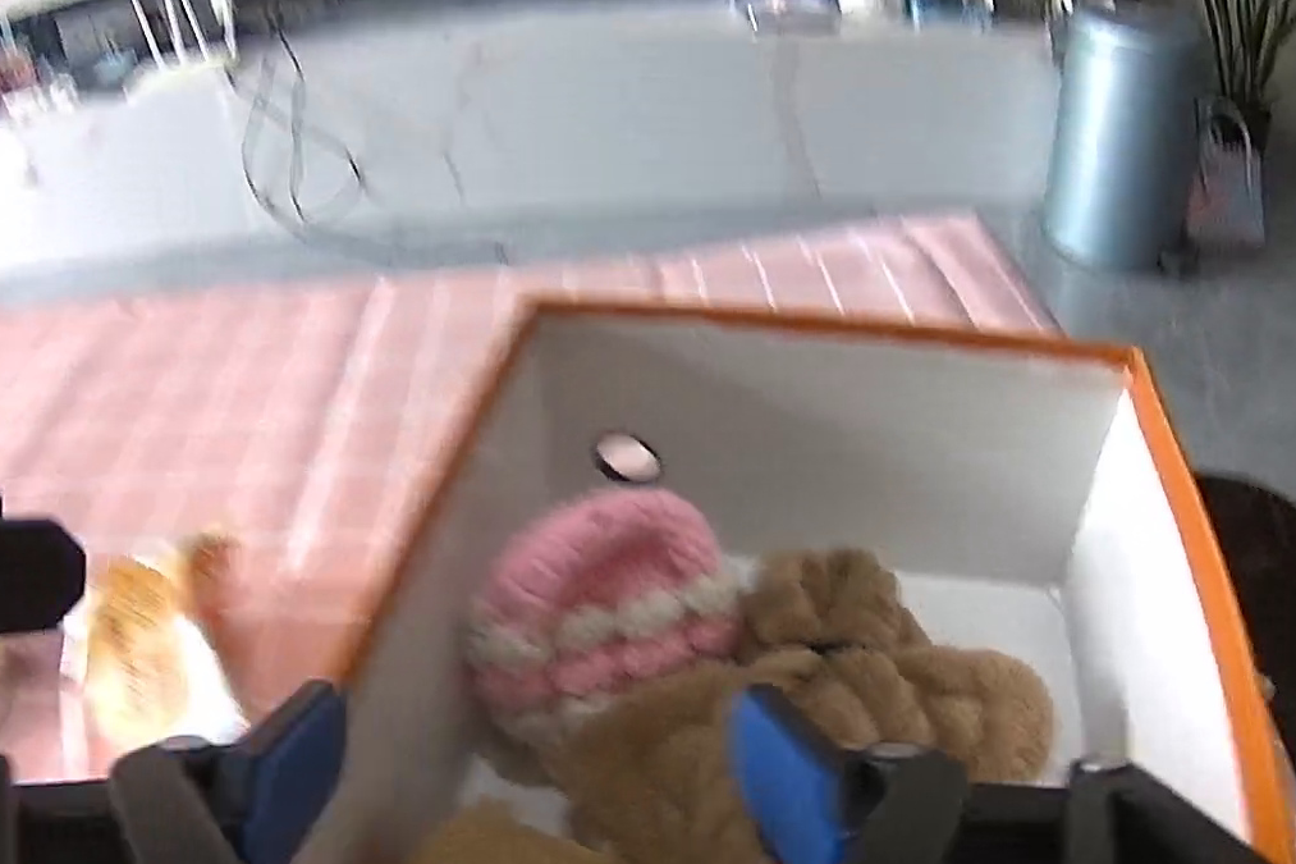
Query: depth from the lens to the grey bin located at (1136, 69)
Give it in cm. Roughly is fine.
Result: Approximately 111 centimetres
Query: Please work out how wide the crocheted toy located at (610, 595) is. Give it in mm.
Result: Approximately 83 millimetres
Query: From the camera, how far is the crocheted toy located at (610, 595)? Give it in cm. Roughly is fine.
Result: Approximately 29 centimetres
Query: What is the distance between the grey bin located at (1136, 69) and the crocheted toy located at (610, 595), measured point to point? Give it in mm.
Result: Approximately 1322 millimetres
